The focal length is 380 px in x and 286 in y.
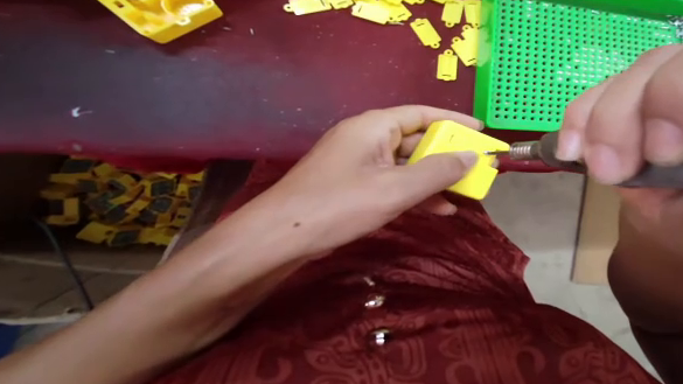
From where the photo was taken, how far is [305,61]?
24.3cm

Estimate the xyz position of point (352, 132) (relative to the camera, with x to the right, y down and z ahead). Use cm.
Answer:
(0.4, -3.5, 17.3)

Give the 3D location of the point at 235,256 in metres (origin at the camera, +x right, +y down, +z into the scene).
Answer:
(-0.036, 0.028, 0.166)

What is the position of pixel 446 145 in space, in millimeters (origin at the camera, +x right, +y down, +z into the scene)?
(52, -30, 184)

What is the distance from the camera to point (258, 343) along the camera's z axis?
0.630ft

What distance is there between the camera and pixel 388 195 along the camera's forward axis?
0.507ft

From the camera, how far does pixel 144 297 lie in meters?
0.179

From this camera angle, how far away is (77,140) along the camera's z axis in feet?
0.847

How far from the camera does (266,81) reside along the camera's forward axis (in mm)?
245

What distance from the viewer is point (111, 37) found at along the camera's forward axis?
24.2cm

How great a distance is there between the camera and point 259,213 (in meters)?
0.166

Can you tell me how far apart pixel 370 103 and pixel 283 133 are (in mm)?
60

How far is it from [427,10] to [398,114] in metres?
0.129

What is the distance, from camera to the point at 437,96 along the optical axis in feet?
0.806
